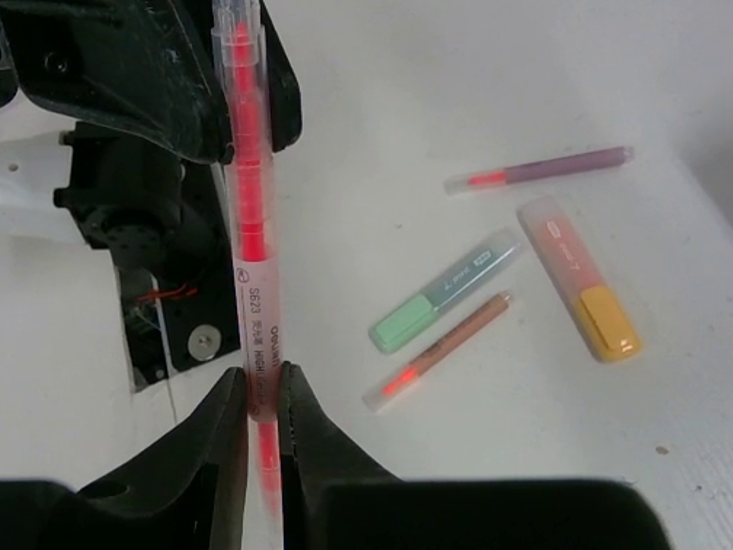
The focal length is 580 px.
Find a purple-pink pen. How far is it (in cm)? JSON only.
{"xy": [541, 170], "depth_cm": 39.9}
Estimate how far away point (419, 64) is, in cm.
47.1
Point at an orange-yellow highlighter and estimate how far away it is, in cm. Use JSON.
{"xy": [582, 280], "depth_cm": 35.8}
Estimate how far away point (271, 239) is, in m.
0.12
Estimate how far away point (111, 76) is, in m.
0.14
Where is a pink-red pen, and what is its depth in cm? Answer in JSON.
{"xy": [252, 242], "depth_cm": 12.2}
